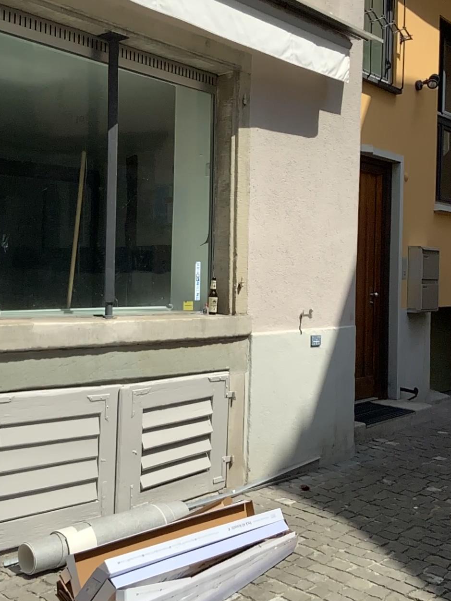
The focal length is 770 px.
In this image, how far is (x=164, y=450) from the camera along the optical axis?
438cm

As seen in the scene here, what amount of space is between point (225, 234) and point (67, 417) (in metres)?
1.61

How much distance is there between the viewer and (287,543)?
3852 mm

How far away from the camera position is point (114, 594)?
9.70ft

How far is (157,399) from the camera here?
4.31 metres

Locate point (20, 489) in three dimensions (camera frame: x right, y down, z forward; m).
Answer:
(-0.97, 0.90, 3.66)

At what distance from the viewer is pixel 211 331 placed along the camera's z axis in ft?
15.2

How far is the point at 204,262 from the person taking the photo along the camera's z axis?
4.90 m

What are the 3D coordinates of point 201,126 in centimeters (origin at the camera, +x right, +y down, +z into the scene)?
(-16, -111, 486)

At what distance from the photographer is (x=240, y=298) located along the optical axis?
16.1 feet

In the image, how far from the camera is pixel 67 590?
120 inches

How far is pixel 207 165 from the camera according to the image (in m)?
4.84

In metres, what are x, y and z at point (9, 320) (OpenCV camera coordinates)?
(-1.03, 0.09, 3.65)
